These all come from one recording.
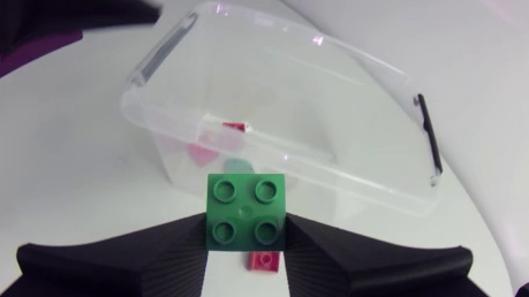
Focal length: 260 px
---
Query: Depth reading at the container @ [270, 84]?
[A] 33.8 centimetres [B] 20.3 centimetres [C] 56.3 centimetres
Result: [A]
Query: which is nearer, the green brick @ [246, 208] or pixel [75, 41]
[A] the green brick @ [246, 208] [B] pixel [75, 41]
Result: [A]
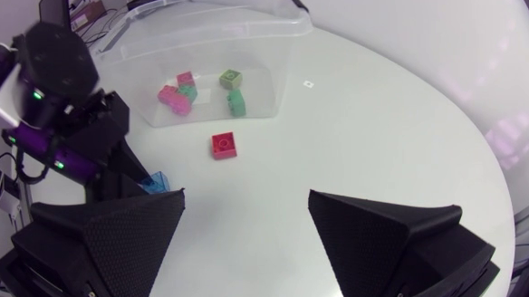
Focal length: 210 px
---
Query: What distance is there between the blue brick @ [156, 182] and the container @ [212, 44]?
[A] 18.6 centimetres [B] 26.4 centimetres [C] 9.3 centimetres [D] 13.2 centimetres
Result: [A]
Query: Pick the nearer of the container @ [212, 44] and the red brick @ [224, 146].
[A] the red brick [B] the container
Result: [B]
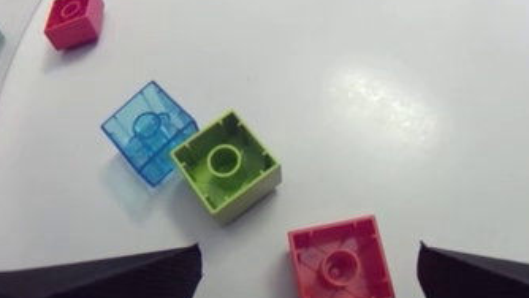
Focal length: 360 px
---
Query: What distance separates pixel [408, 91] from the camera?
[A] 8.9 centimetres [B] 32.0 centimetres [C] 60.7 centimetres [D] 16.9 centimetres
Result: [D]
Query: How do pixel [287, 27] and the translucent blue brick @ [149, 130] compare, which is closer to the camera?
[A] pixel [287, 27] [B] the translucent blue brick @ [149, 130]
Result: [B]
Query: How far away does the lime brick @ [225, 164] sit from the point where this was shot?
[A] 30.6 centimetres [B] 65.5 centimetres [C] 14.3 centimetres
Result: [C]
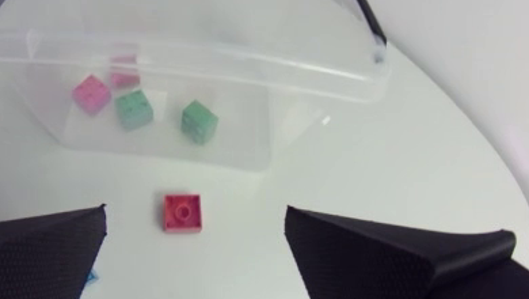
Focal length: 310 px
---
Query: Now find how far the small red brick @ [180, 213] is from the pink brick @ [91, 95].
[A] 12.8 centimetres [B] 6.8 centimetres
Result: [A]
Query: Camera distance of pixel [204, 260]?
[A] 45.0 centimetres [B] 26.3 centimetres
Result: [B]
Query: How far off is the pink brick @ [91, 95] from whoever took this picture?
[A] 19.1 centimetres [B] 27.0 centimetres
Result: [A]
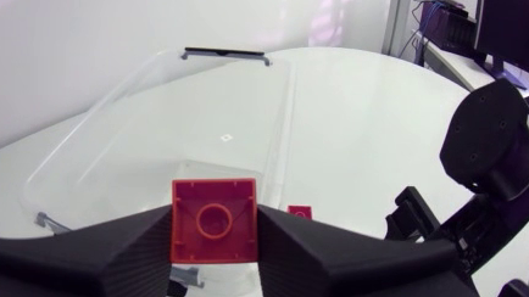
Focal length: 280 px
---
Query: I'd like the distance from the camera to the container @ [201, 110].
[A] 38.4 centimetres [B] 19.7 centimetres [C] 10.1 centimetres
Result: [A]
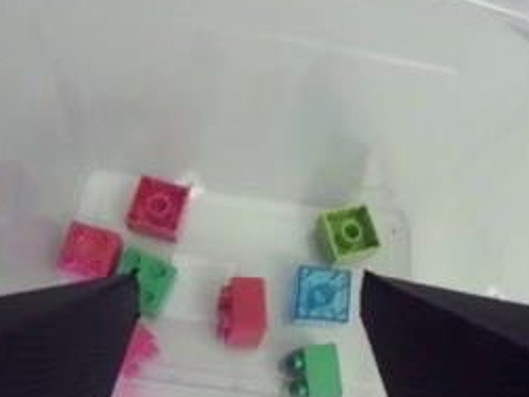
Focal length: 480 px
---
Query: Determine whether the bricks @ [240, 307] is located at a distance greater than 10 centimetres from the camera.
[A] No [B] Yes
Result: [B]
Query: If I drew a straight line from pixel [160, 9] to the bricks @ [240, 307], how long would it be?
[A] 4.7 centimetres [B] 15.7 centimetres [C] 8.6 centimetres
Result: [B]
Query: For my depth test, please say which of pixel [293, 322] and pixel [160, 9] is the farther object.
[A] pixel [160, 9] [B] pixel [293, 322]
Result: [B]
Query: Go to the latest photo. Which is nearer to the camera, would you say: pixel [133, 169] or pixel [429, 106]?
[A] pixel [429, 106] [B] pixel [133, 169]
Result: [A]
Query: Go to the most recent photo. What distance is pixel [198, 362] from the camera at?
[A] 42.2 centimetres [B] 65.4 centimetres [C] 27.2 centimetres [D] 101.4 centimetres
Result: [C]
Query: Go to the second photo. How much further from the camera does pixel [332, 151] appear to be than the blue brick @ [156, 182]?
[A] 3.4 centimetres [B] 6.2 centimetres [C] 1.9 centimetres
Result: [B]
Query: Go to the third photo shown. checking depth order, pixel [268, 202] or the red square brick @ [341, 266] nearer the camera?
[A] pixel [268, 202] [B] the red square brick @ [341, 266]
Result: [B]
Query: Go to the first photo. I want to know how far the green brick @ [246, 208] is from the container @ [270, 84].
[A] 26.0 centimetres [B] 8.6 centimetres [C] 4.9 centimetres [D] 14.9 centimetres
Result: [A]
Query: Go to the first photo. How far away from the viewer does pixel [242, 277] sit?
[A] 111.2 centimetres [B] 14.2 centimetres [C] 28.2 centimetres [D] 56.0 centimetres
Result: [C]
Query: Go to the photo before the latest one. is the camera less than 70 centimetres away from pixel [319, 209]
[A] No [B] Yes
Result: [B]
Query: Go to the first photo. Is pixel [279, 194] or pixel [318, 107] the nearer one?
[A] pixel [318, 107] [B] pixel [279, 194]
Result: [B]
